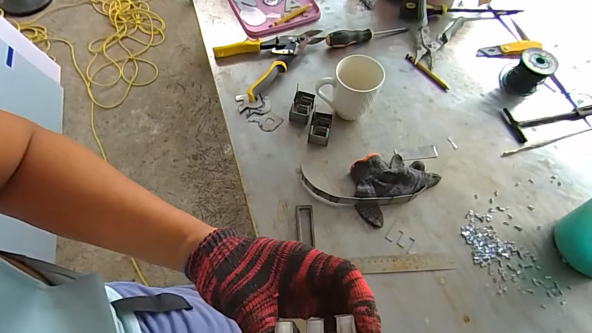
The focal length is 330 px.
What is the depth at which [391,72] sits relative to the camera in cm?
70.3

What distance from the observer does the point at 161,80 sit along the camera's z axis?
163.9cm

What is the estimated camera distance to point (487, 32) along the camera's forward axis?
2.559 ft

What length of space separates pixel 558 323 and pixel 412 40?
0.59 meters

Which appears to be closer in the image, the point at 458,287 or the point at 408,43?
the point at 458,287

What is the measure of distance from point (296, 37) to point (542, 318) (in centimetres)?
66.9

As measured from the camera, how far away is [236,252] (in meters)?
0.26

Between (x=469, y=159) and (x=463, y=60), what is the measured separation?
25.8 centimetres

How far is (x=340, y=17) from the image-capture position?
0.78 meters

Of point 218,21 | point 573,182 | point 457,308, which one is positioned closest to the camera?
point 457,308

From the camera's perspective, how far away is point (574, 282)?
0.52 metres

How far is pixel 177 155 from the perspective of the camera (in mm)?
1442

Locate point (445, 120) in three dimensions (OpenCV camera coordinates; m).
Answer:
(0.297, -0.092, 0.654)

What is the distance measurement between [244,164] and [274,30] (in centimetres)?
34.6

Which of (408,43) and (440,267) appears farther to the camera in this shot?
(408,43)

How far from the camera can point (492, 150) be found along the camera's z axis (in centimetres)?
62.8

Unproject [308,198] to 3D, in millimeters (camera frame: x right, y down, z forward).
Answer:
(21, 56, 568)

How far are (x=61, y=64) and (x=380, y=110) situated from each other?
1.68 m

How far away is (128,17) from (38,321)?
1892mm

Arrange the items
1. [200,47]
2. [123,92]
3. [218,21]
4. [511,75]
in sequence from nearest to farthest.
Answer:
[511,75] → [218,21] → [123,92] → [200,47]

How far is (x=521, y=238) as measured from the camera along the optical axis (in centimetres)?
54.8

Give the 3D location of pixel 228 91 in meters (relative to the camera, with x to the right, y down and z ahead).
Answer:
(-0.136, -0.153, 0.665)
